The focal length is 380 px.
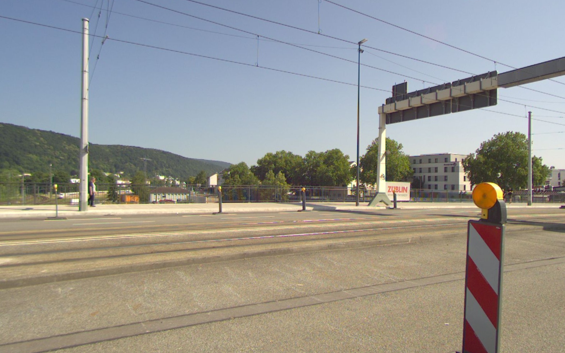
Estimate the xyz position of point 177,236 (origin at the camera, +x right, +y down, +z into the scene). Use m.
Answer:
(-2.33, 1.27, 8.40)

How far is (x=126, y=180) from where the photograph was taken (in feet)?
82.6

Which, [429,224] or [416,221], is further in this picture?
[416,221]

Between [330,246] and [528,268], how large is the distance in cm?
355

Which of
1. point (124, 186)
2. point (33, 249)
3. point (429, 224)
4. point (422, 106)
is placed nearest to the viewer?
point (33, 249)

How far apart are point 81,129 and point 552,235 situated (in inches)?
810

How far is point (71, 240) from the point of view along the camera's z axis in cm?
763

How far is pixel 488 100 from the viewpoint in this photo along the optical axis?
23.4 meters

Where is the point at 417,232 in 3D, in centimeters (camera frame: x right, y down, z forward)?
(343, 138, 967)

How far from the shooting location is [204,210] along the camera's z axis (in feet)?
67.7

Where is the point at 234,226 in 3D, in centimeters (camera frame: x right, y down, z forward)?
(-128, 128, 1010)

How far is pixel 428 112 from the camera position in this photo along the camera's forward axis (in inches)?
1078

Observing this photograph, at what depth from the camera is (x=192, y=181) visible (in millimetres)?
27385

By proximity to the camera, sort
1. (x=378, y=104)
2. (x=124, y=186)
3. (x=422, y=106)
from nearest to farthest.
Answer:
(x=124, y=186) → (x=422, y=106) → (x=378, y=104)

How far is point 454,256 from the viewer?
744cm

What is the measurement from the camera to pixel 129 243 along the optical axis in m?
7.34

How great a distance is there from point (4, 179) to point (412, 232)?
22.8 meters

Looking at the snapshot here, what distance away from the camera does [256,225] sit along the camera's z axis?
33.6ft

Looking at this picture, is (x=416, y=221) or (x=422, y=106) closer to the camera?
(x=416, y=221)

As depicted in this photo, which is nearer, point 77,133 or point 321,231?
point 321,231

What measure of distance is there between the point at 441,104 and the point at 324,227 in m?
19.6

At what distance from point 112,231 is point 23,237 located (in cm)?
178

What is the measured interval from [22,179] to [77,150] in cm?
546
